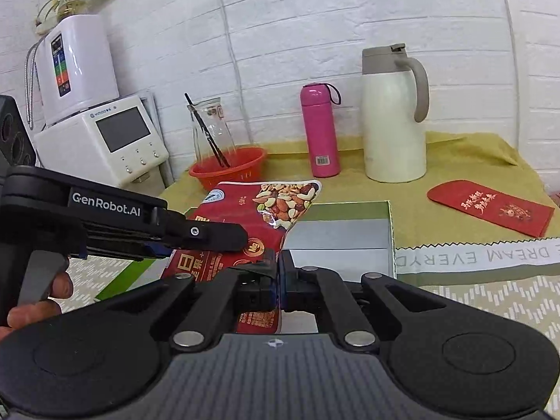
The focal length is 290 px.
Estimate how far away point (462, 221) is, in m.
0.355
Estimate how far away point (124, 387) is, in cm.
3.7
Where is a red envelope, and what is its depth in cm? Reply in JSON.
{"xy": [520, 215], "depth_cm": 31.4}
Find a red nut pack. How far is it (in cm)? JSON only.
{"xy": [267, 209], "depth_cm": 18.2}
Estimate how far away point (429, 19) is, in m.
0.482
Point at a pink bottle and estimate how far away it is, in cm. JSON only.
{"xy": [315, 96], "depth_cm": 57.2}
